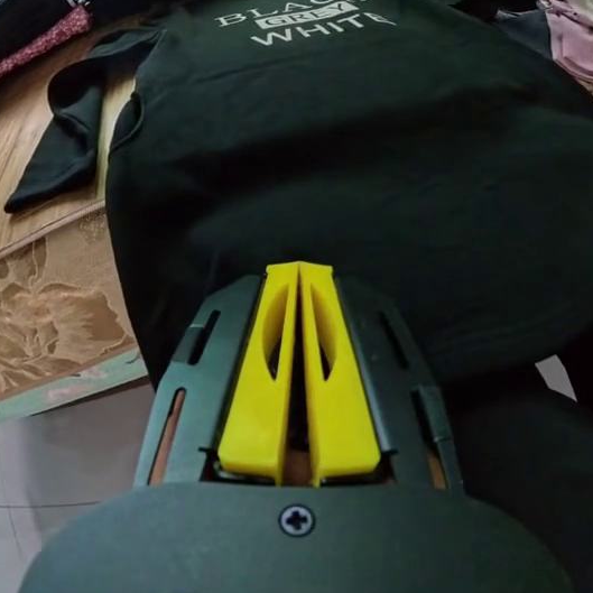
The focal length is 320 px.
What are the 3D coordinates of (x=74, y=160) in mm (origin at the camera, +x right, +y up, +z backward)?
(-281, 166, -317)

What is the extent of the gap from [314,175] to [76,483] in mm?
1141

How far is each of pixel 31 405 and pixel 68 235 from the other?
39.2cm

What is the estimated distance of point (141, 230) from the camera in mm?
266

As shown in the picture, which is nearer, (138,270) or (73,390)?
(138,270)

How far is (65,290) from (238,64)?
0.384m

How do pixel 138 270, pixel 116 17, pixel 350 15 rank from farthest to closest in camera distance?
pixel 116 17 > pixel 350 15 > pixel 138 270

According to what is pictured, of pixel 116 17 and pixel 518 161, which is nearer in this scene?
pixel 518 161

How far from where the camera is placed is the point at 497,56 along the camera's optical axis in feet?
1.122

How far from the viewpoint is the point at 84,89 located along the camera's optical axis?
1.274 ft

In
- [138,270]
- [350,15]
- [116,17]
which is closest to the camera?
[138,270]

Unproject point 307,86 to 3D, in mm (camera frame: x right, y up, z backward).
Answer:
(14, 257, -336)

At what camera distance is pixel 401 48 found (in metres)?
0.369

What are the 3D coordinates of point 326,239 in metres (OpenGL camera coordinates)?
(0.025, 0.048, -0.259)

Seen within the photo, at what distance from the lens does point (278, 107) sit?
321 millimetres

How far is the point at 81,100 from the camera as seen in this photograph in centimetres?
37.4

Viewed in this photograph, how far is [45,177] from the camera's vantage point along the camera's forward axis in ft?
1.044

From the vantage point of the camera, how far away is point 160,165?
284mm

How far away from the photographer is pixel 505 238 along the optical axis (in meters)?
0.242

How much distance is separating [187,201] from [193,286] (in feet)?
0.279

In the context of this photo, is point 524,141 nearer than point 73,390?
Yes

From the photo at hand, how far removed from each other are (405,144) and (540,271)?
0.184m
